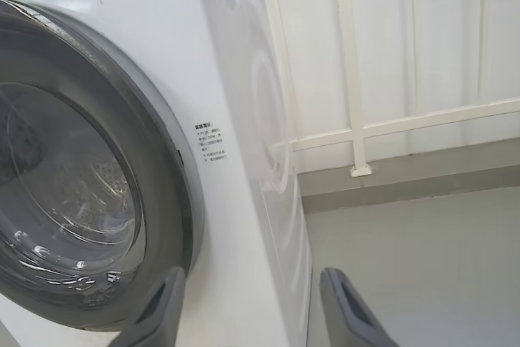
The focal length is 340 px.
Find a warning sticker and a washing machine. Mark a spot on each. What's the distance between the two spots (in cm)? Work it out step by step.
Warning sticker: at (209, 136), depth ≈ 40.1 cm
Washing machine: at (63, 94), depth ≈ 40.3 cm
Difference in the image plane ≈ 18.0 cm
Depth difference = 40.3 - 40.1 = 0.2 cm
Straight-line distance = √(difference in the image plane² + depth difference²) = √(18.0² + 0.2²) = 18.0 cm
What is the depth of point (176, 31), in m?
0.357
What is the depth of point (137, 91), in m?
0.359
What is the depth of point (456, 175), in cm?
108.9
